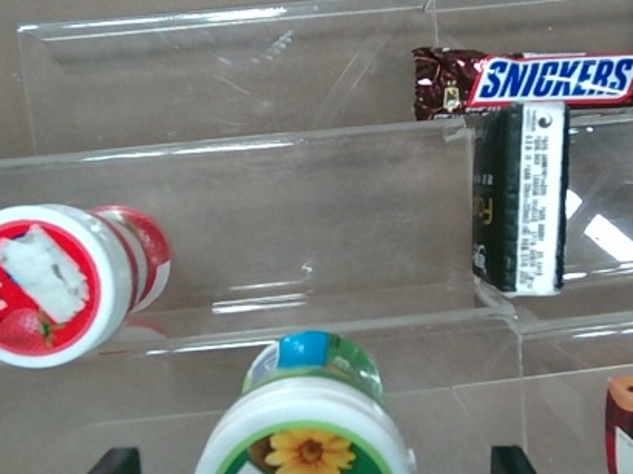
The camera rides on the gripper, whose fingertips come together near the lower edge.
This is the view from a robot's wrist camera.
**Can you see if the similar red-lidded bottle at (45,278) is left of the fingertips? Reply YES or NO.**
YES

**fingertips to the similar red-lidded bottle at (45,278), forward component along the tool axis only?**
Along where the gripper points, the separation between its tips and the similar red-lidded bottle at (45,278) is 1.7in.

